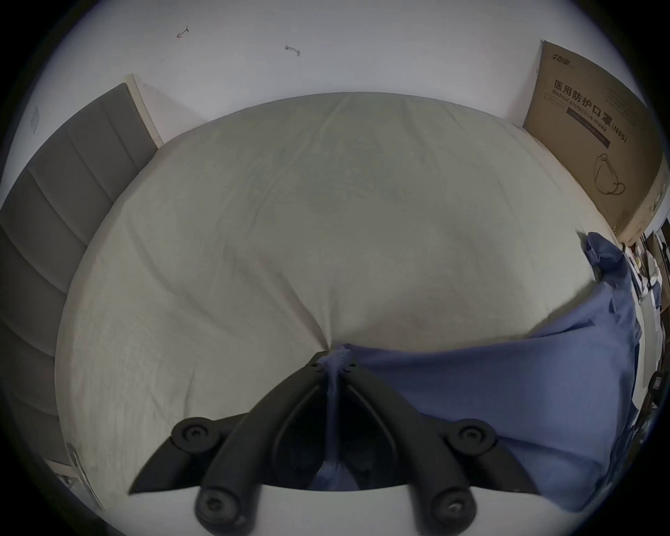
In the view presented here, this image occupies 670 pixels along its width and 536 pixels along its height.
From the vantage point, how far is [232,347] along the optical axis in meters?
0.115

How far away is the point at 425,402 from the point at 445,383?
0.018 metres

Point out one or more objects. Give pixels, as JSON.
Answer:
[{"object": "grey padded headboard", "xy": [53, 216]}, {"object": "shirt", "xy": [507, 380]}]

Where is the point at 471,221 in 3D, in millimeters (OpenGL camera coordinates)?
(130, 45, -157)

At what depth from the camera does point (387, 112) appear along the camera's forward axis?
1.048 ft

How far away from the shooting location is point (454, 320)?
115mm

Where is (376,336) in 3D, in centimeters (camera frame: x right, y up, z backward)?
(2.5, -4.2, -11.5)

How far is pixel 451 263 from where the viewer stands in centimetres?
13.7

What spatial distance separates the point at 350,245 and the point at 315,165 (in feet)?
0.412

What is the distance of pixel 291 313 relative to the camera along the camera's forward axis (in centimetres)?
12.5

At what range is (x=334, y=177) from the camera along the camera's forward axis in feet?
0.643

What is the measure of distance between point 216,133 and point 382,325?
0.539m

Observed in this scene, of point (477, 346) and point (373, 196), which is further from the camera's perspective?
point (373, 196)

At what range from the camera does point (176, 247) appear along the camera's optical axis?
16.5cm

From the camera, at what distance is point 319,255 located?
0.481 feet

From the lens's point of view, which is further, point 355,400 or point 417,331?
point 417,331

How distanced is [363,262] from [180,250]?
0.180 m

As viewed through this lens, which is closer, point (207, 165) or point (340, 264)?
point (340, 264)
